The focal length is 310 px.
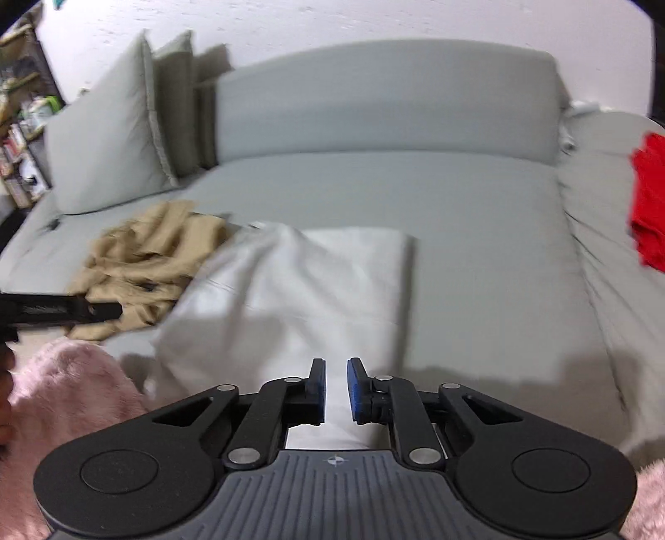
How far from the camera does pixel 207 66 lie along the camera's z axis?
2.455 ft

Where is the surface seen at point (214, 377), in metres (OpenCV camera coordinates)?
(-0.102, 0.072, 0.235)

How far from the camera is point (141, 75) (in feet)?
1.70

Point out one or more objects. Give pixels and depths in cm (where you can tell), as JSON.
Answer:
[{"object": "red garment", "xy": [648, 199]}, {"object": "backrest", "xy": [374, 95], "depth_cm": 57.3}, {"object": "grey sofa seat", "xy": [478, 199], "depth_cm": 39.7}, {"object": "crumpled tan garment", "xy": [146, 257], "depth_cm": 35.7}]

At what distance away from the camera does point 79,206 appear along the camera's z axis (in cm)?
80.7

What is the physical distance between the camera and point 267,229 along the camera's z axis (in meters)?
0.37

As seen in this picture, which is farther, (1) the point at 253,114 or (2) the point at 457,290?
(1) the point at 253,114

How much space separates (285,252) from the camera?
33.6 cm

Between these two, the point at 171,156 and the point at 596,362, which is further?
the point at 171,156

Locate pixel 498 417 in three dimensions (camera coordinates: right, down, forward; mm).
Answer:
(43, 34, 70)

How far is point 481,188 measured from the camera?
42.0 cm

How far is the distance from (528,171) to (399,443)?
0.58 m

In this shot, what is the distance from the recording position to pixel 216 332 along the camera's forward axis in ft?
0.86

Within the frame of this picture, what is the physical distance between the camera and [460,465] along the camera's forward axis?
51mm

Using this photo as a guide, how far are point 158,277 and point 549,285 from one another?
1.357ft

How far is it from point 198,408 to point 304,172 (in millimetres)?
549

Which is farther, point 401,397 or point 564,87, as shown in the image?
point 564,87

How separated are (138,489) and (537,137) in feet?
2.32
